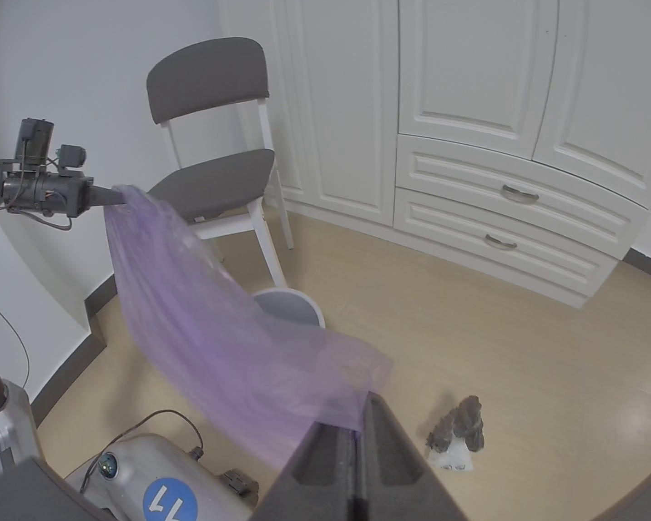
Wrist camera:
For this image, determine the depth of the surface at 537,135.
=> 42.0 cm.
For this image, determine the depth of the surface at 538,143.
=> 42.7 cm.
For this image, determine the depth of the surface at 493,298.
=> 68.1 cm.
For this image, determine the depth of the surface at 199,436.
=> 48.3 cm.
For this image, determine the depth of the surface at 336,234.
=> 106.1 cm.
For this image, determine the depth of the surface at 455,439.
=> 34.5 cm.
